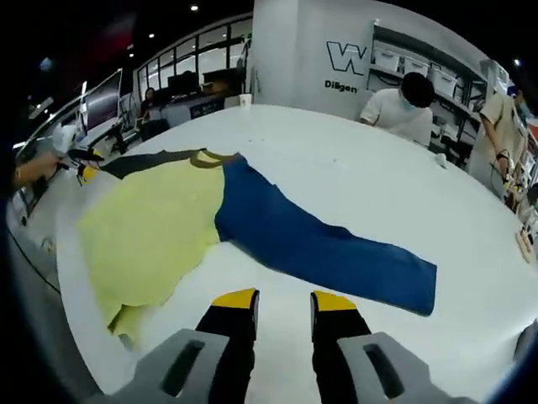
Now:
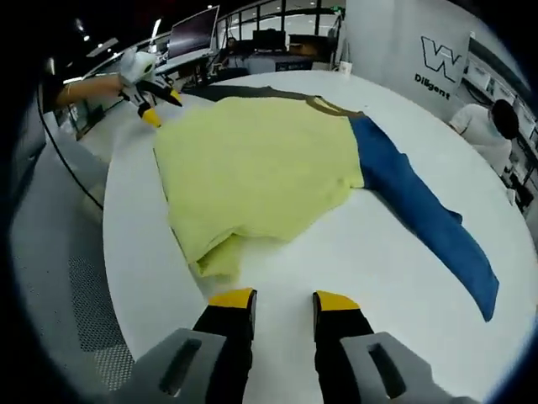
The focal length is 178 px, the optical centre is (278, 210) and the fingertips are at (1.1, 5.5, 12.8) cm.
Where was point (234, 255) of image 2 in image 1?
[132, 319]
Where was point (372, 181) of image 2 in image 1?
[228, 232]
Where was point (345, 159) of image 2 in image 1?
[204, 217]
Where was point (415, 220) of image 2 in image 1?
[272, 257]
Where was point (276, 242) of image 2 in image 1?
[154, 306]
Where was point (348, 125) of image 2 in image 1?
[221, 175]
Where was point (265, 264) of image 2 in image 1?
[152, 323]
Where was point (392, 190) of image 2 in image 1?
[249, 234]
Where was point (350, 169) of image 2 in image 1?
[205, 227]
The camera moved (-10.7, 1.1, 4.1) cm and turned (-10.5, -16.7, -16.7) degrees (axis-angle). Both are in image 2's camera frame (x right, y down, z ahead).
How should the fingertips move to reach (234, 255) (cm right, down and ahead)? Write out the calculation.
Same point in image 1: (132, 319)
Lens distortion: too large to triangulate
Estimated depth ≈ 13.5 cm
Right of the camera ≈ -3.5 cm
Down from the camera ≈ 3.6 cm
Offset = (right, down, depth) - fingertips = (-3.5, 3.6, 13.5) - (1.1, 5.5, 12.8) = (-4.6, -1.9, 0.7) cm
Would the fingertips close on that exact spot? no
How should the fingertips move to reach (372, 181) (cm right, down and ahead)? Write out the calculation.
Same point in image 1: (228, 232)
Lens distortion: too large to triangulate
Estimated depth ≈ 18.4 cm
Right of the camera ≈ 10.9 cm
Down from the camera ≈ -3.3 cm
Offset = (right, down, depth) - fingertips = (10.9, -3.3, 18.4) - (1.1, 5.5, 12.8) = (9.8, -8.8, 5.6) cm
Would the fingertips close on that exact spot? no
